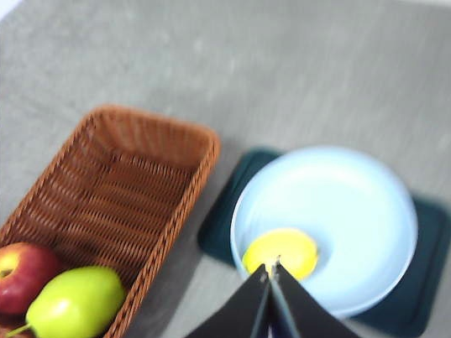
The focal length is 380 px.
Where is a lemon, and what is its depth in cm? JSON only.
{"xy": [286, 245], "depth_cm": 37.0}
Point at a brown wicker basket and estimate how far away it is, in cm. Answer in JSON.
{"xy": [111, 203], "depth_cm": 47.7}
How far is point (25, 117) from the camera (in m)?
0.588
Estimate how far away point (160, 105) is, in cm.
56.5
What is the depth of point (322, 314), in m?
0.093
